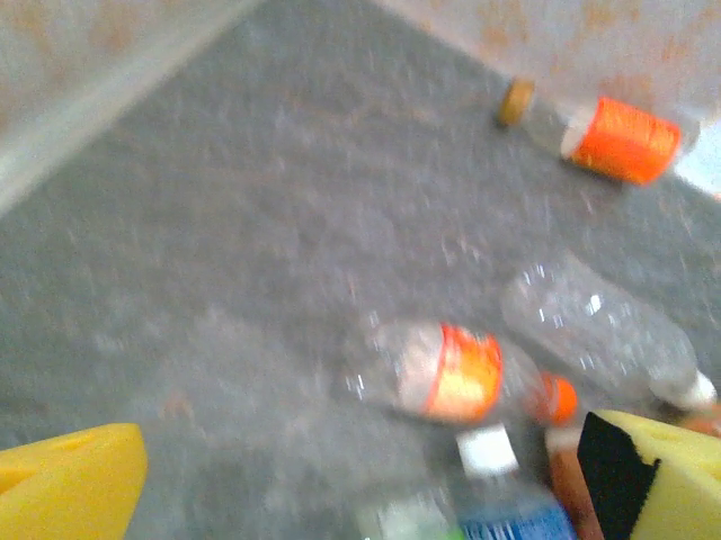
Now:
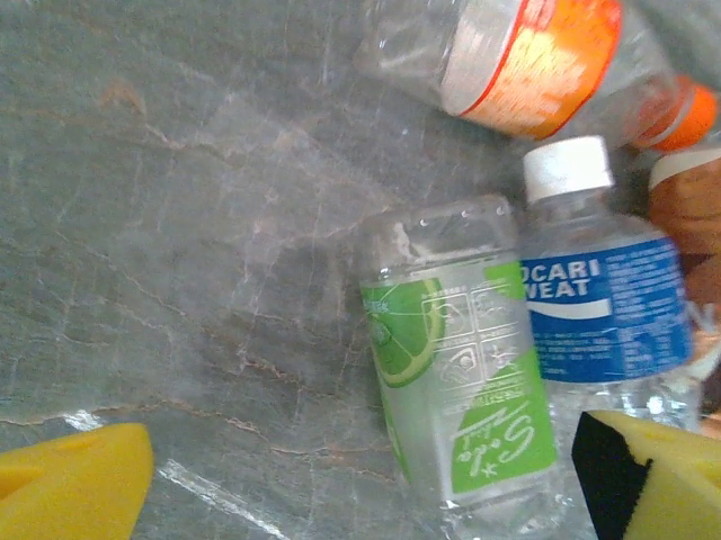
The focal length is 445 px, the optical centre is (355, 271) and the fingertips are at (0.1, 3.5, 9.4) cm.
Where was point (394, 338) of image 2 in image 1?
out of view
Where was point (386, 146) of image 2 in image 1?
[363, 435]
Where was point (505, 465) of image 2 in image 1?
out of view
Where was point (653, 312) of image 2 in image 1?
out of view
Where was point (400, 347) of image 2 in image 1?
out of view
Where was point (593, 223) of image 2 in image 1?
[509, 491]
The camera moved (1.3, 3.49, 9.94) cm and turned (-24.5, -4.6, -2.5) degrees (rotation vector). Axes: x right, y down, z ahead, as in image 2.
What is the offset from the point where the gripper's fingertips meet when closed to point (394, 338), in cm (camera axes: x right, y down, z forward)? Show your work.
In image 1: out of view, so can't triangulate
Depth by eye ≈ 14.6 cm
Right of the camera = (x − centre x) × depth / focal length = (394 − 355) × 14.6 / 445 = 1.3 cm
Down from the camera = (y − centre y) × depth / focal length = (338 − 271) × 14.6 / 445 = 2.2 cm
From the fingertips = (right, down, depth) − fingertips = (1.3, 2.2, 14.6) − (0.1, 3.5, 9.4) = (1.2, -1.3, 5.2) cm
Is that point where the fingertips would close? no
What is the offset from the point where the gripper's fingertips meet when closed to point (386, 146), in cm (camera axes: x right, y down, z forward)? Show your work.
In image 1: (363, 435)
Lens distortion: small
With the camera's turn undone = (363, 435) rotated by (24.5, 4.6, 2.5) degrees = (395, 239)
Disparity in y = 239 − 146 = 93 px
Pixels from centre = 239 − 271 = -32 px
Depth = (focal length × move down − pixels from centre × move ahead) / disparity = (445 × 3.49 − (-32) × 9.94) / 93 = (1553.05 − (-318.08)) / 93 = 1871.13 / 93 = 20.1 cm
Right of the camera = (x − centre x) × depth / focal length = (386 − 355) × 20.1 / 445 = 1.4 cm
Down from the camera = (y − centre y) × depth / focal length = (146 − 271) × 20.1 / 445 = -5.6 cm
From the fingertips = (right, down, depth) − fingertips = (1.4, -5.6, 20.1) − (0.1, 3.5, 9.4) = (1.3, -9.1, 10.7) cm
Is that point where the fingertips would close? no
